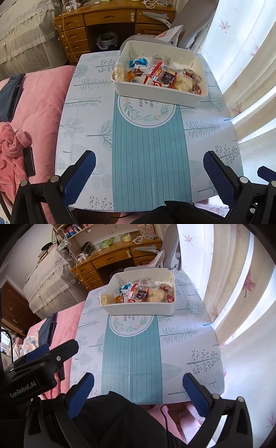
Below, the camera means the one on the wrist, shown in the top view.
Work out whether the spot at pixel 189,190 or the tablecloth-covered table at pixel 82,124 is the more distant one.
The tablecloth-covered table at pixel 82,124.
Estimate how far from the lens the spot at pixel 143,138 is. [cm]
Roughly 38.3 cm.
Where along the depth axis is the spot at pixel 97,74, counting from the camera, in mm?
Roughly 501 mm.
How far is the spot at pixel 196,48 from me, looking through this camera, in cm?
Roughly 63.4 cm.
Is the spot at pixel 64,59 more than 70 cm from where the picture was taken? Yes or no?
Yes.
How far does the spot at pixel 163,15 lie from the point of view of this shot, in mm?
Roughly 863 mm.
